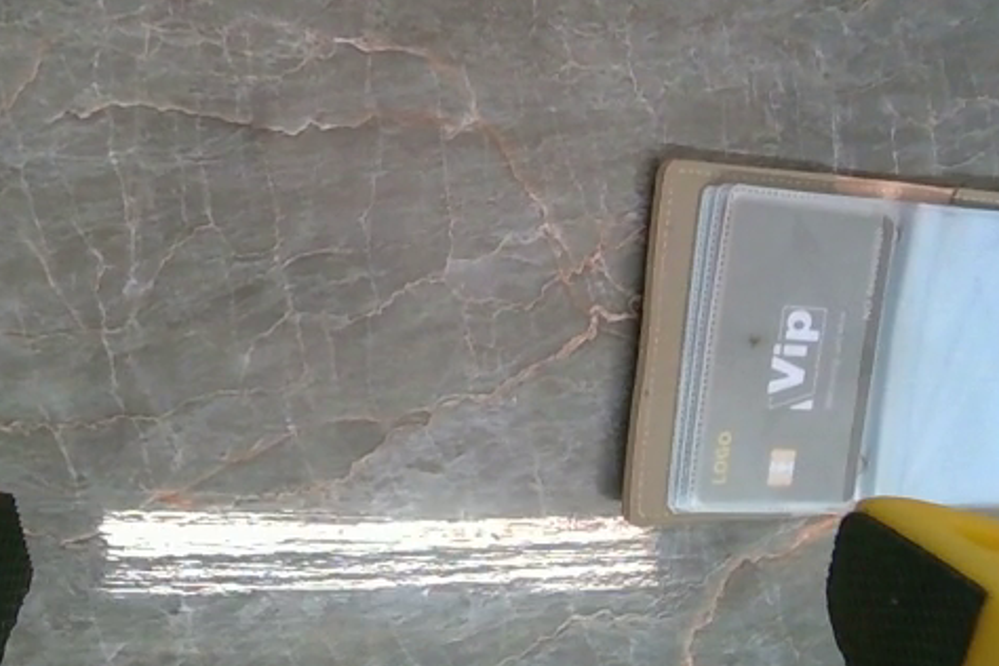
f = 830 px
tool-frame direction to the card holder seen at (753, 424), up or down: Down
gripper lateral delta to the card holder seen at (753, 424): Right by 9 cm
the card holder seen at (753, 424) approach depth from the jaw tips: 12 cm
